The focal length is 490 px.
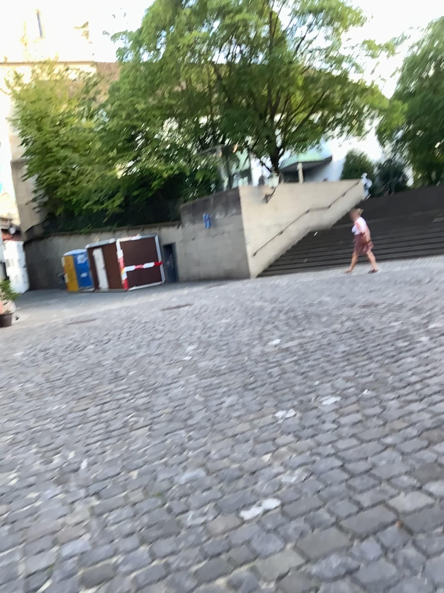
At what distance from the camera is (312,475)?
2508 millimetres

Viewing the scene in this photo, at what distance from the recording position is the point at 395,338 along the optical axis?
491 cm

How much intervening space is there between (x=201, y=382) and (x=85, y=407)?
104 cm

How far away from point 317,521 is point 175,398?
2183mm

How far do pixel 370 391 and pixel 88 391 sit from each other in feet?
8.82

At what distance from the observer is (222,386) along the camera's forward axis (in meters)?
4.27

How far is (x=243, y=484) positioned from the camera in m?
2.55

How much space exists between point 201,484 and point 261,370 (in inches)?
80.1

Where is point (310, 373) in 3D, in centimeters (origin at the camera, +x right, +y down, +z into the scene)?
(77, 71, 425)

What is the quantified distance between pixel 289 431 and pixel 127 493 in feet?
3.45

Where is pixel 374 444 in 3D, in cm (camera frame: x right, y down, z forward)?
(85, 85, 272)

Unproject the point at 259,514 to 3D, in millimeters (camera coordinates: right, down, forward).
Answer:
(173, 1018, 2246)

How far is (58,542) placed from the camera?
2299 millimetres

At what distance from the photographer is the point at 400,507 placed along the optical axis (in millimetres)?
2119

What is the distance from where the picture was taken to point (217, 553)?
202cm

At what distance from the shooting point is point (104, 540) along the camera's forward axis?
7.40 ft

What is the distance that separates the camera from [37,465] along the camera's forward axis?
321cm
